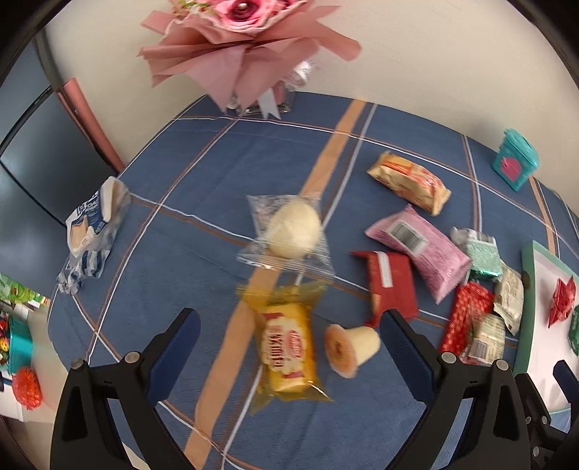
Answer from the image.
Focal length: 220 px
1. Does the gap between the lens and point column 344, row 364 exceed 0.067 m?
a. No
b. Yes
b. Yes
